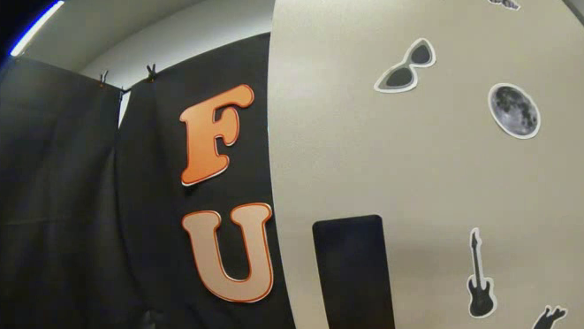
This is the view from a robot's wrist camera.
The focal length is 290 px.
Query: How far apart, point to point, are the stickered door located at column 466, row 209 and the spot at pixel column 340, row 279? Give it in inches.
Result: Roughly 3.5 in.
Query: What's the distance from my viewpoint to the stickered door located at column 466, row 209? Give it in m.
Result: Somewhere near 0.140 m.
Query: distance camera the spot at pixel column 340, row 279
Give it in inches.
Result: About 4.6 in from the camera.
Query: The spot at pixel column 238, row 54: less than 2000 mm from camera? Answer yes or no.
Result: Yes
